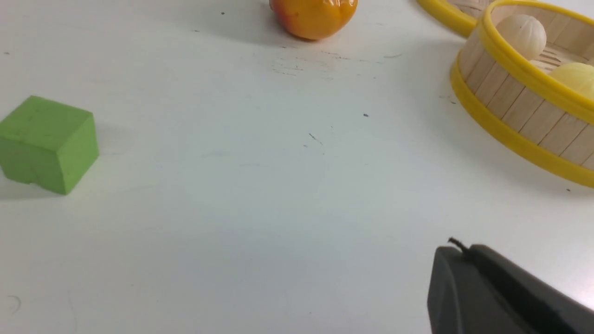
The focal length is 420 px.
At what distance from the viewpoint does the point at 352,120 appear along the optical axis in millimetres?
340

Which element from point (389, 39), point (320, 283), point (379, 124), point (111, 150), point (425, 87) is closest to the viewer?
point (320, 283)

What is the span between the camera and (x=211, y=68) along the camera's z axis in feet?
1.124

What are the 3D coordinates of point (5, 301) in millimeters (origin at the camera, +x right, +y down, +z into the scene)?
(-131, 58, 187)

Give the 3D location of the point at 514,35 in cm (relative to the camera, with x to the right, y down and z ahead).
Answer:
(21.2, -13.5, 41.5)

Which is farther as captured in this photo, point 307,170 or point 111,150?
point 307,170

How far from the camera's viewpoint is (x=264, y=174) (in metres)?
0.277

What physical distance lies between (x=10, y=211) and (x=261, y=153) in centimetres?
14.6

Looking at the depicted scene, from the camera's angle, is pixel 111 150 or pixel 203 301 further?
pixel 111 150

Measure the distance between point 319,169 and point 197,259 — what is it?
4.27 inches

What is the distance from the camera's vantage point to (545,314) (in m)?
0.086

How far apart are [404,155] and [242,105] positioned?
132mm

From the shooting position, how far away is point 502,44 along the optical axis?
1.179ft

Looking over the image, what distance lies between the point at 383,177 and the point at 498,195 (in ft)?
0.308

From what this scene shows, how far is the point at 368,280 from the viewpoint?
9.48 inches

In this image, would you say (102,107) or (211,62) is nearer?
(102,107)

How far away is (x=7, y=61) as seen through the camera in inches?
11.47

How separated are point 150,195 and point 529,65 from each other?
306 mm

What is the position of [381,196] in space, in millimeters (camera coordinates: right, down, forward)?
(56, 17, 289)

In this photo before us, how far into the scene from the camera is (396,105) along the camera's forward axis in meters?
0.372

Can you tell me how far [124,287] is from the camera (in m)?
0.204

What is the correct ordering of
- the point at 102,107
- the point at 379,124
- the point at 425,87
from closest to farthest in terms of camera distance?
the point at 102,107 → the point at 379,124 → the point at 425,87
